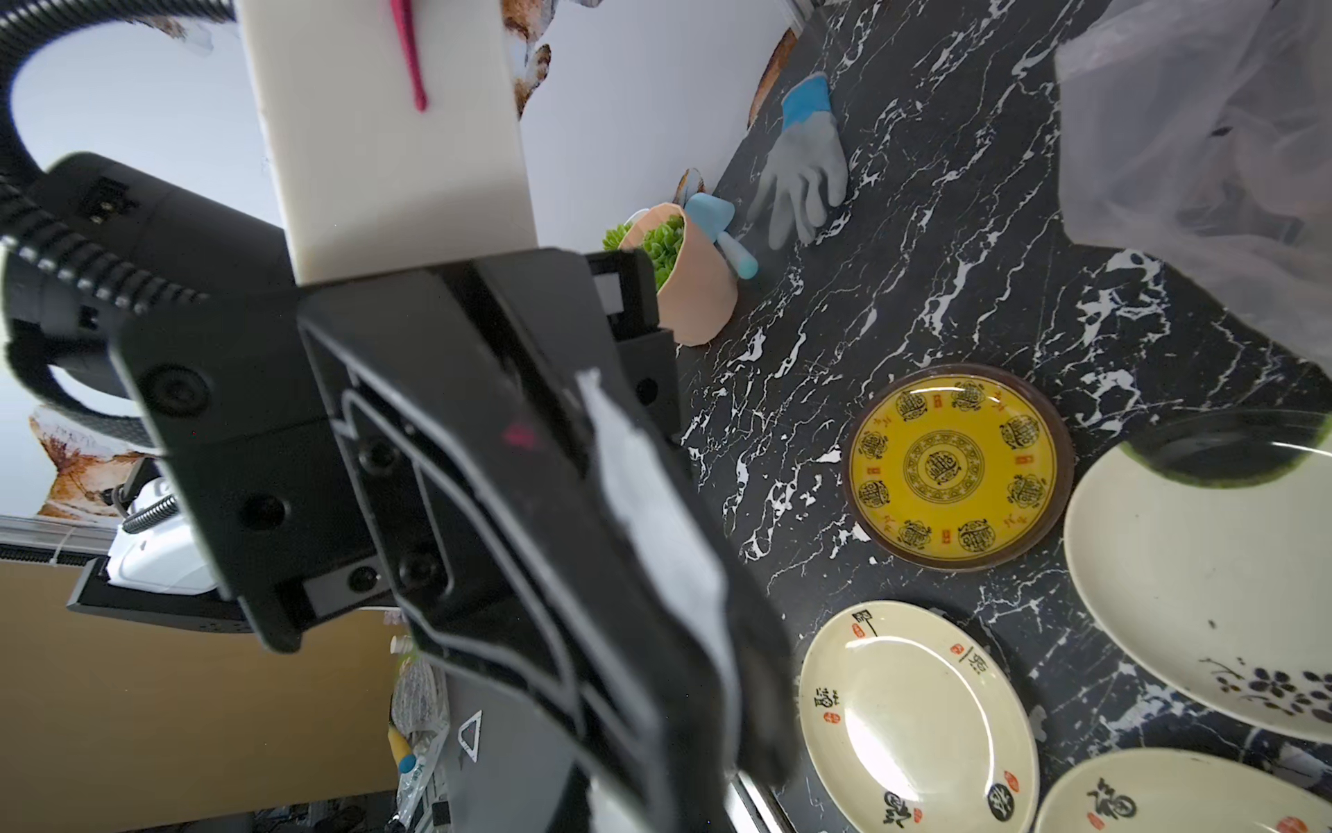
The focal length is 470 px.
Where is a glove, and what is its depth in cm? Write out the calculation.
Location: (807, 157)
Opposite edges: (783, 244), (829, 99)
Size in pixels = √((829 − 783)² + (244 − 99)²) = 152 px
Actual size ≈ 17.9 cm
Distance = focal length × actual size ÷ size in pixels = 470 × 17.9 ÷ 152 = 55.3 cm
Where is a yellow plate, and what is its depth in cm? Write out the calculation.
Location: (959, 461)
Opposite edges: (960, 364), (960, 569)
Size in pixels = 569 − 364 = 205 px
Actual size ≈ 14.6 cm
Distance = focal length × actual size ÷ size in pixels = 470 × 14.6 ÷ 205 = 33.5 cm
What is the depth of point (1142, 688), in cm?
26.2
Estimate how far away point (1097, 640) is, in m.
0.280
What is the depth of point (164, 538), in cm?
24.2
